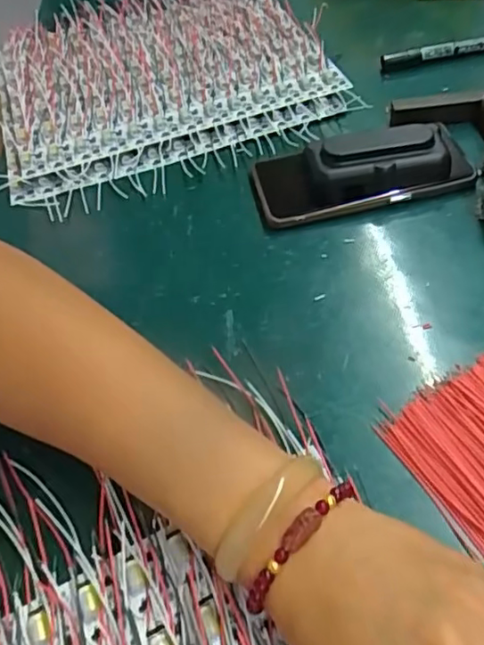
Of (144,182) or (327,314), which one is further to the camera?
(144,182)

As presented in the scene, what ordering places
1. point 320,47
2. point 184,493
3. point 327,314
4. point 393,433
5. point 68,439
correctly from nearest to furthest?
point 184,493
point 68,439
point 393,433
point 327,314
point 320,47

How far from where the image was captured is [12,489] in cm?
33.1

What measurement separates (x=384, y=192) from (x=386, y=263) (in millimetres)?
63

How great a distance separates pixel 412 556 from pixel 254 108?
39.2 centimetres

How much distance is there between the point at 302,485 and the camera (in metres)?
0.252

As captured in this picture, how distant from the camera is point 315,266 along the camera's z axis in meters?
0.403

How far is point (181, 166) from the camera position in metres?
0.486

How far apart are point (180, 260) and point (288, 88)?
8.00 inches

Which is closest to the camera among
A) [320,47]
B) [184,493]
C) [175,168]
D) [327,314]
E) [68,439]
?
[184,493]

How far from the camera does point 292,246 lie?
1.373 ft

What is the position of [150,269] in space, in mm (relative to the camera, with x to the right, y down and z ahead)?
(-65, -38, 423)

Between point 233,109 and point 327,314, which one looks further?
point 233,109

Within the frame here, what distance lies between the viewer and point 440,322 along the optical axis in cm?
36.5

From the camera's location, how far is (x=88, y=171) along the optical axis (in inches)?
19.08

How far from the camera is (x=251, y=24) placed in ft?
1.875

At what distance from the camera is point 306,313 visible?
1.246 ft

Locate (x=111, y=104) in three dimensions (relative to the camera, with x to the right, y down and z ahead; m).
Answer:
(-0.116, -0.195, 0.521)

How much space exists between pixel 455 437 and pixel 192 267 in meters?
0.209

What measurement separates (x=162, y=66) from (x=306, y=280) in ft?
0.929

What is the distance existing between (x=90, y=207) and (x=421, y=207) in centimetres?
25.9

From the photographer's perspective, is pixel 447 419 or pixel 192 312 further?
pixel 192 312

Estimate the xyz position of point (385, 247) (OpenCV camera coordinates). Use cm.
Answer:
(10.0, -5.3, 40.2)
